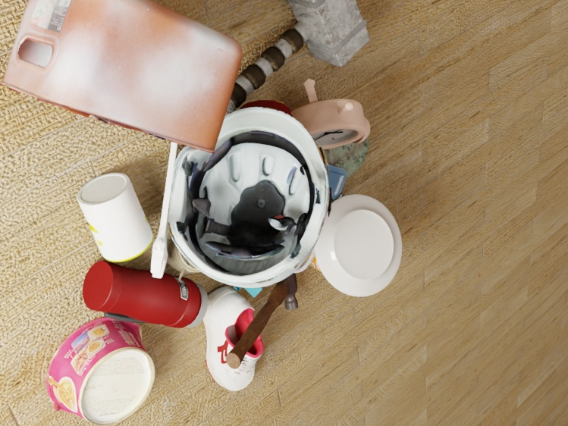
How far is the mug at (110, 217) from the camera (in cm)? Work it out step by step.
Edge pixels: (97, 176), (133, 259)
Actual span across the line of sight ~ 13.2 cm
Apparent span = sqrt((133 - 97)**2 + (259 - 176)**2) = 90 px
Focal length ~ 700 px
Distance from the camera = focal length * actual span / apparent span = 700 * 13.2 / 90 = 102.7 cm
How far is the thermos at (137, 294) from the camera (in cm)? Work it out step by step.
Edge pixels: (83, 282), (206, 308)
Actual span across the line of sight ~ 20.1 cm
Apparent span = sqrt((206 - 83)**2 + (308 - 282)**2) = 126 px
Distance from the camera = focal length * actual span / apparent span = 700 * 20.1 / 126 = 111.7 cm
